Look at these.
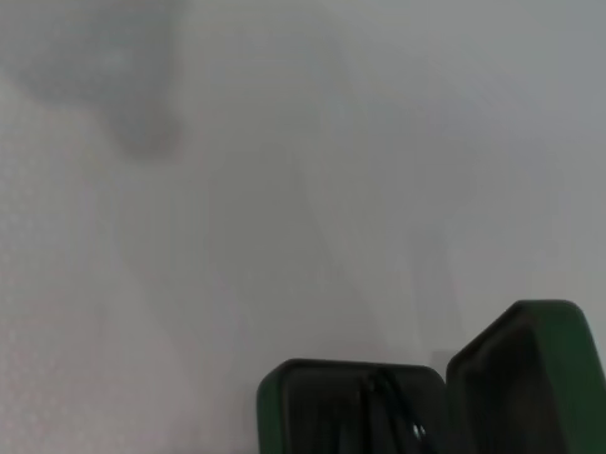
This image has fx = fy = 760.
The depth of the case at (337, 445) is 0.207 m.
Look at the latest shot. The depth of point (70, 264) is 0.209 m.
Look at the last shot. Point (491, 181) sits 0.315 m from the camera.
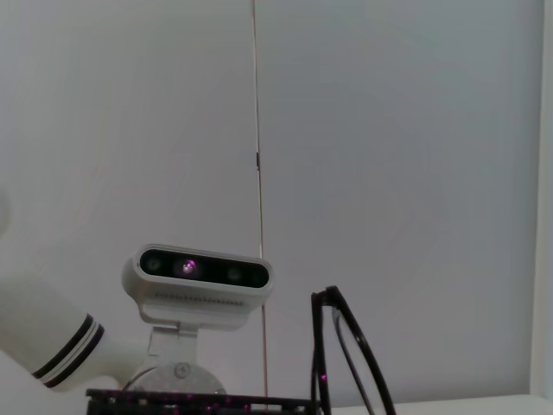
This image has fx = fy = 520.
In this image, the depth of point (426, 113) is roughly 0.741 m.
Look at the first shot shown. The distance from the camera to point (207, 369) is 0.215 m.
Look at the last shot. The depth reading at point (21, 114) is 0.699 m.
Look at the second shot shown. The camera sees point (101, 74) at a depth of 0.702 m.
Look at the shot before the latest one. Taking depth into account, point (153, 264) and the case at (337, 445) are 0.074 m apart.
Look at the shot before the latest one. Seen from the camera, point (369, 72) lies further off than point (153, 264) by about 0.085 m.
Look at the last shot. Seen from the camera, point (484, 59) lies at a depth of 0.738 m.
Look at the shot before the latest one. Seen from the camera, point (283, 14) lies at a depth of 0.295 m.
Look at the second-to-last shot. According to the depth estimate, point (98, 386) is 0.198 m from the camera.
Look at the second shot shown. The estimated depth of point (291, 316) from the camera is 0.762 m.
